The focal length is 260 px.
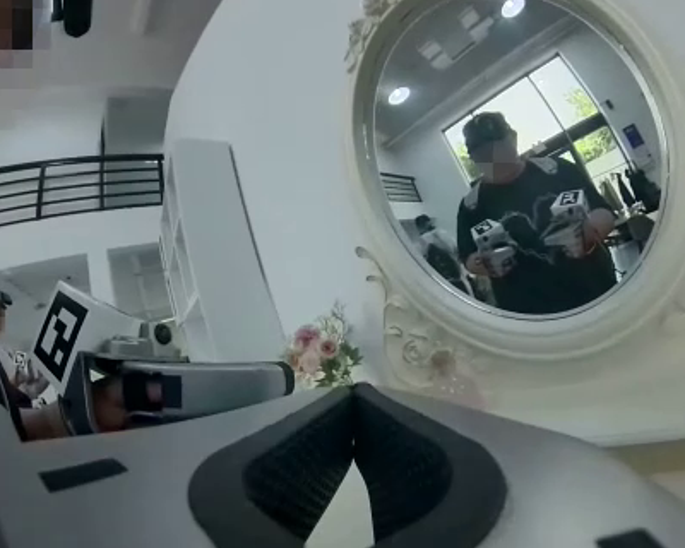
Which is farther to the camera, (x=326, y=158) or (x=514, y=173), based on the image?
(x=326, y=158)

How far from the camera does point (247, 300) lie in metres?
0.896

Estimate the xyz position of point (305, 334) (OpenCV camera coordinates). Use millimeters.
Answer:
(-77, 128, 534)

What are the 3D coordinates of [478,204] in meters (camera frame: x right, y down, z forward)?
(0.218, -0.110, 0.374)

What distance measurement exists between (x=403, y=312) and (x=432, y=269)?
0.095 m

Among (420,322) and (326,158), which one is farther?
(326,158)

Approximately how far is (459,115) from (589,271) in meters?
0.313

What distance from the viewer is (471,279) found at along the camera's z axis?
39.5 centimetres

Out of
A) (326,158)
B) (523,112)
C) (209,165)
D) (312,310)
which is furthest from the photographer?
(209,165)

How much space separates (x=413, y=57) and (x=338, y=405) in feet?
1.802

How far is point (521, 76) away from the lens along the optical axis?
0.275 meters

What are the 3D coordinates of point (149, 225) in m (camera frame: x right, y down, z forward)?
(-2.186, -0.525, 2.527)

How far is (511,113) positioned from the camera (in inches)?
12.04

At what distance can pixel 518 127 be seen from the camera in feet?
1.000

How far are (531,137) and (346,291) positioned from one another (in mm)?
473

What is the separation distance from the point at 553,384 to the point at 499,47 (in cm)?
51.7

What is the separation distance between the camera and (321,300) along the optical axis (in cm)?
69.1

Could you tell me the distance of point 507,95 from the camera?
300 mm

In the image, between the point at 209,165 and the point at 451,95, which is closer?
the point at 451,95

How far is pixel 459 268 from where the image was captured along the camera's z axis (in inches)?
16.10

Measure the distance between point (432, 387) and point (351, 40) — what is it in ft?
2.225

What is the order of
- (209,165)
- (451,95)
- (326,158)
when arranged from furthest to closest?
(209,165), (326,158), (451,95)

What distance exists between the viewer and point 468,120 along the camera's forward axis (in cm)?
35.5
